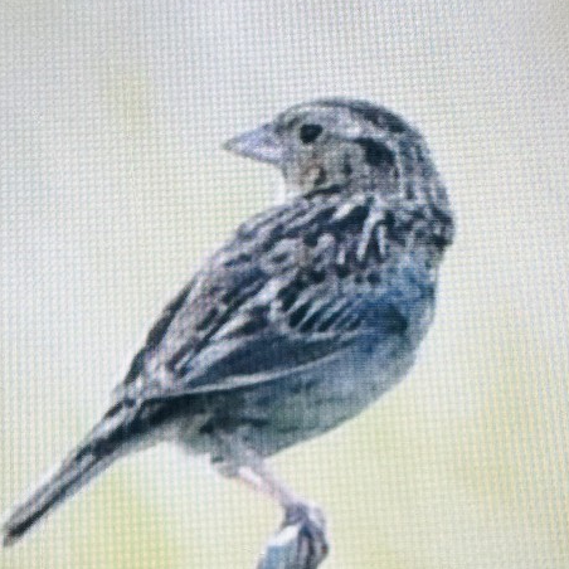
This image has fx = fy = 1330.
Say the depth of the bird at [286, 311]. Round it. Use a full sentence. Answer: The depth of the bird at [286, 311] is 25 cm.
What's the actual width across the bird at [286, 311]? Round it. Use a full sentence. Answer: The breadth of the bird at [286, 311] is about 4 cm.
